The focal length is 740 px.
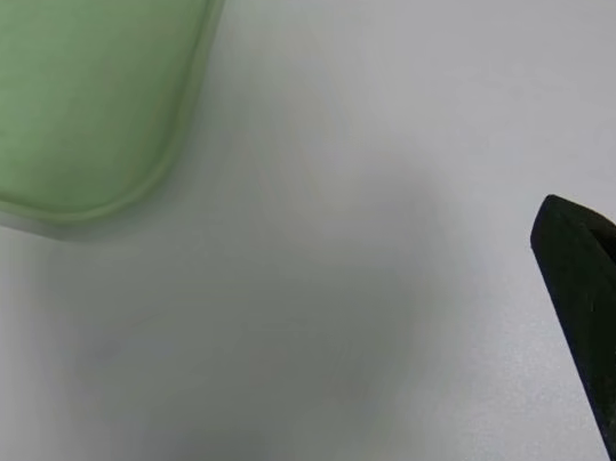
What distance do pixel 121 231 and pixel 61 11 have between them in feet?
0.253

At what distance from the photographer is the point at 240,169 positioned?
225 millimetres

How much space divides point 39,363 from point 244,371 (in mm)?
62

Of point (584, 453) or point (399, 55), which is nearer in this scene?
point (584, 453)

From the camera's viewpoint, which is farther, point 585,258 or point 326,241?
point 326,241

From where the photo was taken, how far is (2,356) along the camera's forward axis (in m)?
0.215

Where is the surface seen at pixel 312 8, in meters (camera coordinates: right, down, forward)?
(0.000, -0.069, 0.235)

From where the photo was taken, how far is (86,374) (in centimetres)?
21.3

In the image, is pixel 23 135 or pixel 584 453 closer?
pixel 584 453

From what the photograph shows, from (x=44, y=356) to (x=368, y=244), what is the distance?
102 mm

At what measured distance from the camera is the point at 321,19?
9.23 inches

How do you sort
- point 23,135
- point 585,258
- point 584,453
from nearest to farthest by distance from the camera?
1. point 585,258
2. point 584,453
3. point 23,135

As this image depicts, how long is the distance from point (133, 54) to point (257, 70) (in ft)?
0.132

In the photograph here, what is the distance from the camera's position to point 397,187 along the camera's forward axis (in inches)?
8.78

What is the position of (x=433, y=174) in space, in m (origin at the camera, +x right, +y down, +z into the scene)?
(0.035, -0.016, 0.224)

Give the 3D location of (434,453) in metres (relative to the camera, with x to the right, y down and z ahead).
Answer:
(0.033, 0.061, 0.208)

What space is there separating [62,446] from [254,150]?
10.6 centimetres

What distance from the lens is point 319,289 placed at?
0.217 metres

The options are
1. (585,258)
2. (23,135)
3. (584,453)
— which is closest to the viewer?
(585,258)

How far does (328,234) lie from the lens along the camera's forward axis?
8.68 inches

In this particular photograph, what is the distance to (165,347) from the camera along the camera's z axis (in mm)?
215

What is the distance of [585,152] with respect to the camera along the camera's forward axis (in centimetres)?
22.4
